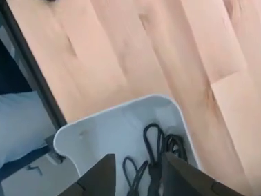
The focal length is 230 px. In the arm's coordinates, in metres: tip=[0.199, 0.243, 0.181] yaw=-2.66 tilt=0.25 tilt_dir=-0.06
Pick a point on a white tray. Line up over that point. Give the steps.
White tray: at (106, 129)
Spot straight below the gripper: (159, 106)
Offset right in the picture ~ -0.070 m
Offset up in the picture ~ -0.035 m
Picture right, in the arm's axes = (cos(yaw), sin(yaw)) = (cos(-2.66), sin(-2.66)) = (-0.886, -0.463)
Picture up, in the arm's axes = (-sin(yaw), cos(yaw)) = (0.463, -0.886)
Move = offset right * picture right + offset up * picture up = -0.070 * (-0.886, -0.463) + (-0.035) * (0.463, -0.886) = (0.046, 0.063) m
Target = tip + move = (0.199, 0.243) + (0.046, 0.063) = (0.245, 0.306) m
Distance to move = sqrt(0.046**2 + 0.063**2) = 0.078 m
Already lined up (within 0.02 m)? 0.078 >= 0.02, so no
